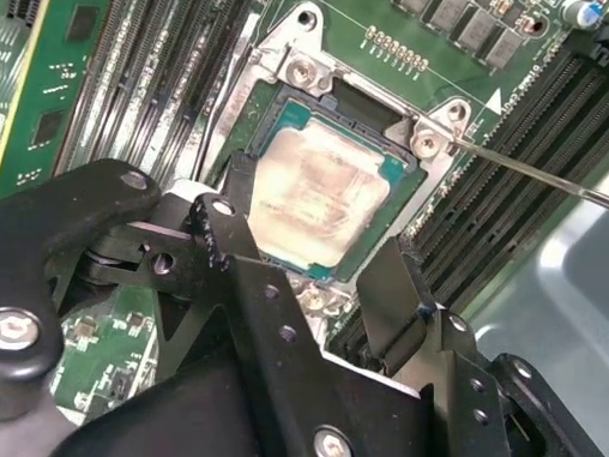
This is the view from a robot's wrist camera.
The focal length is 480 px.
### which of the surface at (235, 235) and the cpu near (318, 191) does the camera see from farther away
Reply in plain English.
Out of the surface at (235, 235) and the cpu near (318, 191), the one further from the camera is the cpu near (318, 191).

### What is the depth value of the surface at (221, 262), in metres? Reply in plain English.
The distance between the lens and the surface at (221, 262) is 0.092 m.

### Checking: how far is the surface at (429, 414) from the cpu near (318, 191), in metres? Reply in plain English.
In the real scene, the surface at (429, 414) and the cpu near (318, 191) are separated by 0.084 m, point to point.

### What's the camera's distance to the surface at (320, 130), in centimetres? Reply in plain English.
The distance between the lens and the surface at (320, 130) is 14.8 cm.

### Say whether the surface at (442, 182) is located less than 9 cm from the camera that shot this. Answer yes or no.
no

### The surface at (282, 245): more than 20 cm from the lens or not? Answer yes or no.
no

